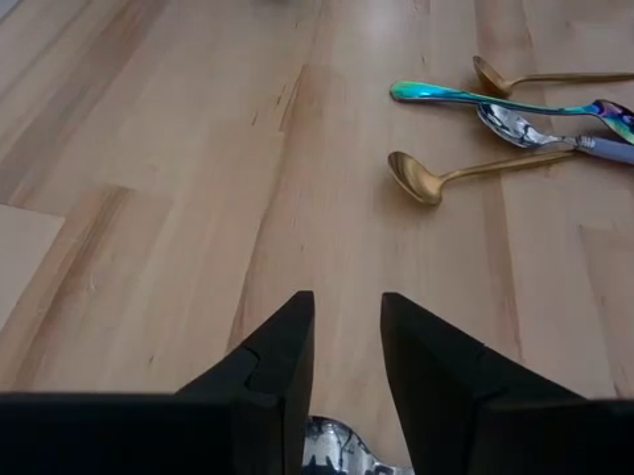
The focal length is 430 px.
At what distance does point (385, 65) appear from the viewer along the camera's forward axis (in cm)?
32.0

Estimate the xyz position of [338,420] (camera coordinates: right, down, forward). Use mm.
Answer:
(9, 76, 176)

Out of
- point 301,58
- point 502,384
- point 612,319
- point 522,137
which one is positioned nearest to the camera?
point 502,384

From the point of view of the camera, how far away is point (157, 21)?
0.998 ft

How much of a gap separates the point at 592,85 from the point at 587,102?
29 mm

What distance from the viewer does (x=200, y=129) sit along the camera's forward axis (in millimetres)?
253

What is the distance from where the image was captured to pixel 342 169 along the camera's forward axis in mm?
254

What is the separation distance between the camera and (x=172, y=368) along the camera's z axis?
176 mm

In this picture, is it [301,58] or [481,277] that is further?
[301,58]

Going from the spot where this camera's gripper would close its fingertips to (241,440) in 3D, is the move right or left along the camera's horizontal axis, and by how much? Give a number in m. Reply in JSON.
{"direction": "left", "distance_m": 0.016}

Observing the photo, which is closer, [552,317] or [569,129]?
[552,317]

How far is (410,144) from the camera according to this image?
27.7cm

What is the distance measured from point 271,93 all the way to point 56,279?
0.560 ft

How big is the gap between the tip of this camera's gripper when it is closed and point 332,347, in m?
0.089

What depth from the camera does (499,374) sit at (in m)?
0.065

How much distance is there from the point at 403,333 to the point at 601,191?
0.265 m

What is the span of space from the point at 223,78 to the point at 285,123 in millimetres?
55

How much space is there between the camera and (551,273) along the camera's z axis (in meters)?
0.237

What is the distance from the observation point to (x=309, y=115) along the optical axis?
0.276m

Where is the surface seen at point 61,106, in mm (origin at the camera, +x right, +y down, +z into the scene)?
(-148, -76, 245)

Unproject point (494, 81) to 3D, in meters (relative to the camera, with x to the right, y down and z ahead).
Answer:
(0.130, -0.115, 0.314)

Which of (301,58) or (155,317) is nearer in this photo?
(155,317)

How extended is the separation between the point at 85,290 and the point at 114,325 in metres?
0.022

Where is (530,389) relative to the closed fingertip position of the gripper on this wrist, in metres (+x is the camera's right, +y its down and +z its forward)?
(0.021, 0.001, -0.049)

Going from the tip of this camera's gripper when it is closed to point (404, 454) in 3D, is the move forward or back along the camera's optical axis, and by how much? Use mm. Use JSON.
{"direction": "forward", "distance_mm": 64}

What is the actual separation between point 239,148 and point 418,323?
190mm

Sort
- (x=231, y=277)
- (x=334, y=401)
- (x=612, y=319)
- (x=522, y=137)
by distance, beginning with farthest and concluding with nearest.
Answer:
(x=522, y=137)
(x=612, y=319)
(x=231, y=277)
(x=334, y=401)
